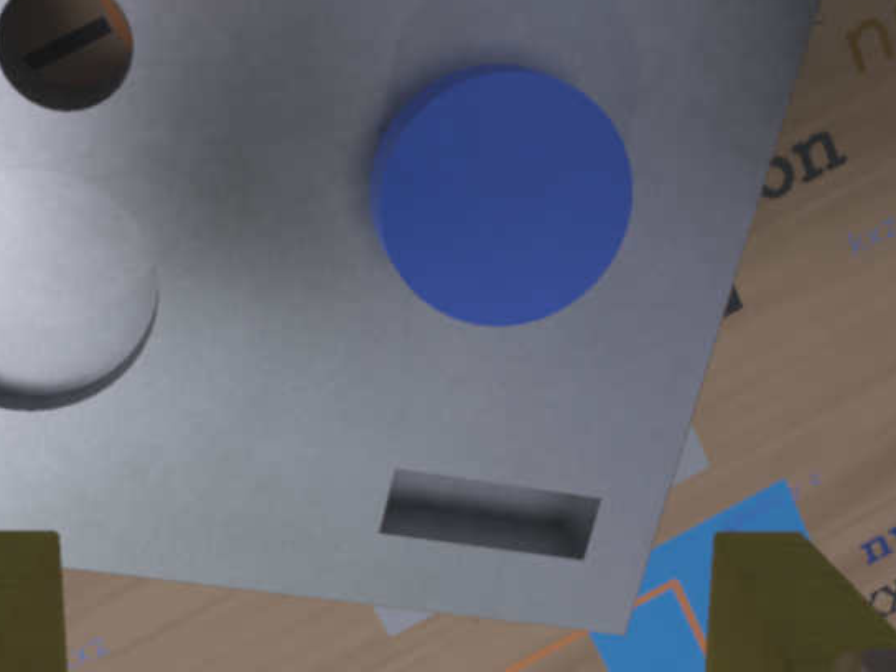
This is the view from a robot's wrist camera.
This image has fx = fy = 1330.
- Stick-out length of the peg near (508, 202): 0.3 inches
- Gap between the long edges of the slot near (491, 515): 0.4 inches
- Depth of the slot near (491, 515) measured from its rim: 0.4 inches
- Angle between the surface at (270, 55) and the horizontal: 0 degrees
